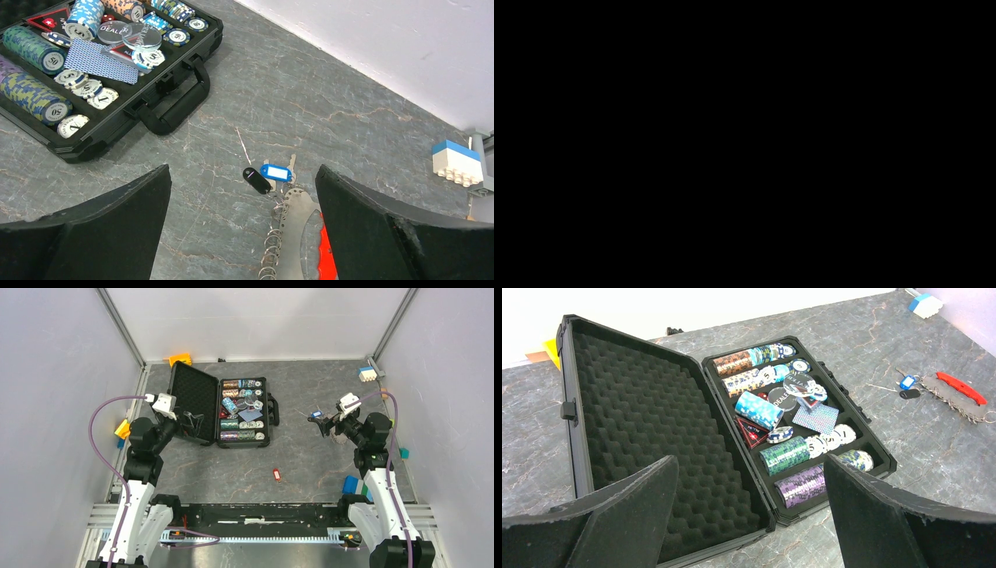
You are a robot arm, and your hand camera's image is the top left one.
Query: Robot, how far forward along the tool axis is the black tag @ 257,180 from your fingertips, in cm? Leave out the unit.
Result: 10.8
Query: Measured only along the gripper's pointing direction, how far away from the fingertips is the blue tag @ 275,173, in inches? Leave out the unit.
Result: 4.8
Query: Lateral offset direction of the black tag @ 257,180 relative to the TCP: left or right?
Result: right
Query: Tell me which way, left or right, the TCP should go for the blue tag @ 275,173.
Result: right
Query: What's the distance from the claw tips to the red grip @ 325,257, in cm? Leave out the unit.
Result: 25.9
